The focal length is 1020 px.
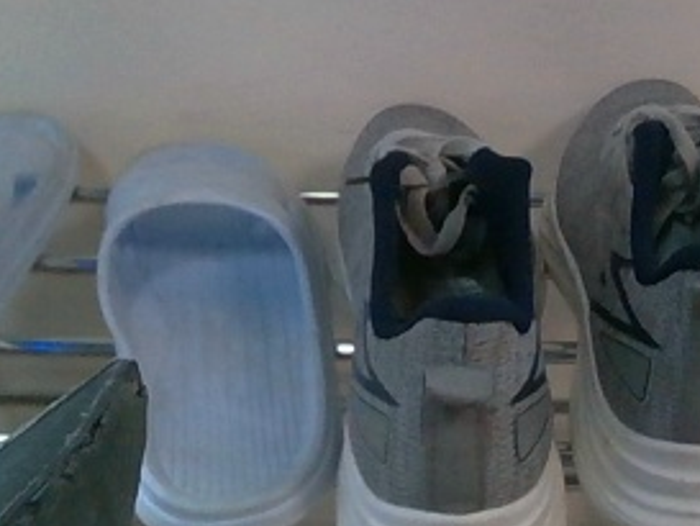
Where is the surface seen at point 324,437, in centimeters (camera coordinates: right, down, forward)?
(-1.0, 7.4, 45.0)

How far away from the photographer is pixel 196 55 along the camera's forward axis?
0.556m

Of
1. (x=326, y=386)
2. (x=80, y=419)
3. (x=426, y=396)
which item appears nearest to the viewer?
(x=80, y=419)

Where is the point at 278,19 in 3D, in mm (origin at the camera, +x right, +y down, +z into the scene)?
(-37, -128, 538)

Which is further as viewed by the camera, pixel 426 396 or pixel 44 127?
pixel 44 127

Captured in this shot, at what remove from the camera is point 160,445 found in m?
0.453

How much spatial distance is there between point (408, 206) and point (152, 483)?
16.1cm

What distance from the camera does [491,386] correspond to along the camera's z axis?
35.6cm

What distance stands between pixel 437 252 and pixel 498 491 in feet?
0.291

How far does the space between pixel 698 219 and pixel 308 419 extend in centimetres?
19.1

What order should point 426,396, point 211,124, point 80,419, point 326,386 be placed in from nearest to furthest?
1. point 80,419
2. point 426,396
3. point 326,386
4. point 211,124

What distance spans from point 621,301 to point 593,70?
0.193 m

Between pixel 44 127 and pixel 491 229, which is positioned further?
pixel 44 127

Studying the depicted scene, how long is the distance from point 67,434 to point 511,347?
278 mm

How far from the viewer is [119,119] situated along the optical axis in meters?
0.585

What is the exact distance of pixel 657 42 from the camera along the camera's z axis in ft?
1.698

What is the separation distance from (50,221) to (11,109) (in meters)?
0.109

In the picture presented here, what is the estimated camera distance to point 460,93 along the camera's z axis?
0.549 m

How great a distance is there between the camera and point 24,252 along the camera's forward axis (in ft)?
1.600

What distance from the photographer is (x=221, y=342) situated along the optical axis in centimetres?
48.6

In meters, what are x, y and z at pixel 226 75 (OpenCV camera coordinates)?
(-0.066, -0.102, 0.561)

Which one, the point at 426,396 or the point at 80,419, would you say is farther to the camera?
the point at 426,396

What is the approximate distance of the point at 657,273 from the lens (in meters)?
0.357
